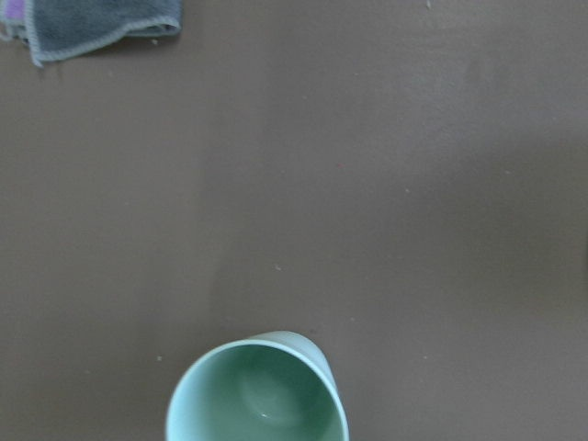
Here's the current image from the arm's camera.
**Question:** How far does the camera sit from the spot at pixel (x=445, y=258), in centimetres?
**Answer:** 25.3 centimetres.

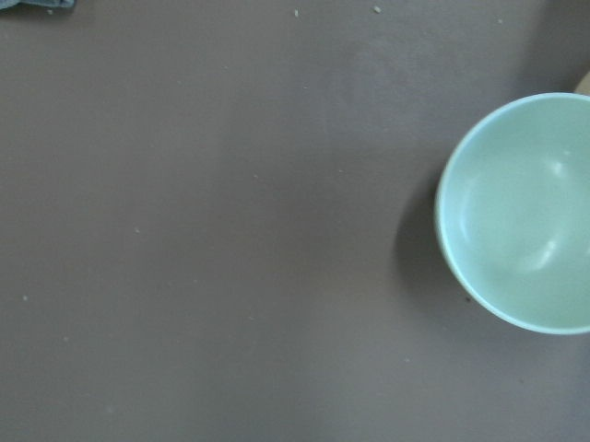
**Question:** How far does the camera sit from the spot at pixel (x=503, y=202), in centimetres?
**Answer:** 28.3 centimetres.

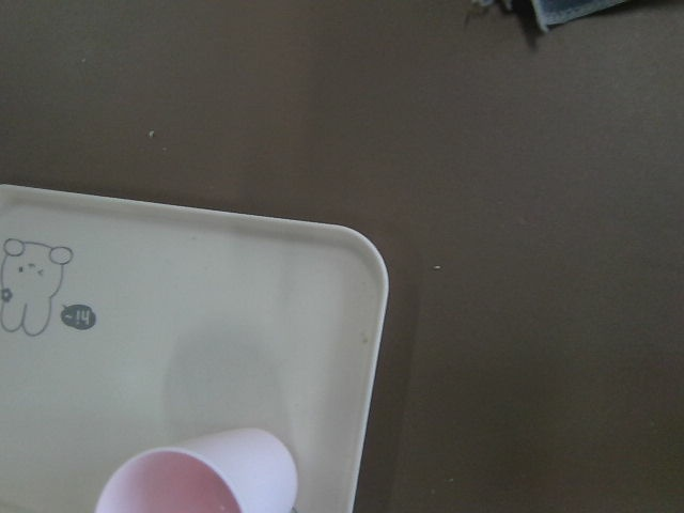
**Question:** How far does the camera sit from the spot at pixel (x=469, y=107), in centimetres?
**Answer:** 27.5 centimetres.

